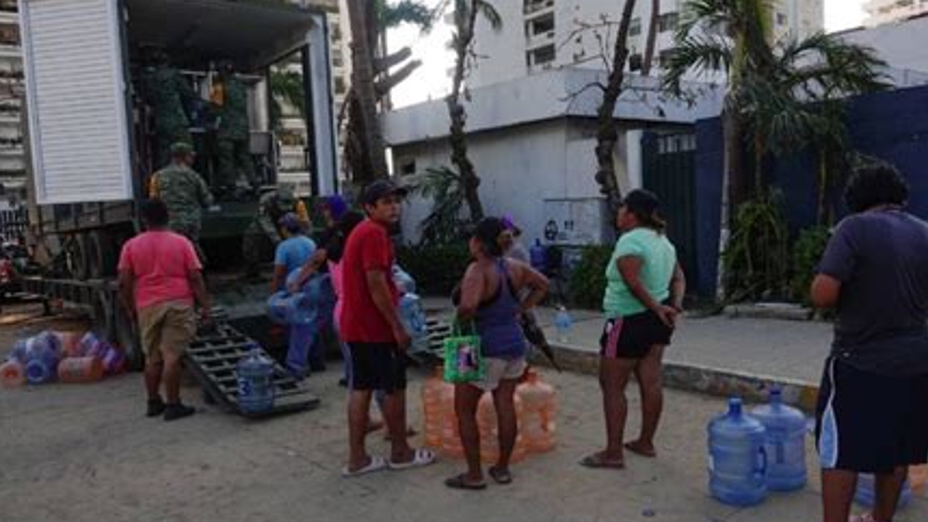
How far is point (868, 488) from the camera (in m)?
3.891
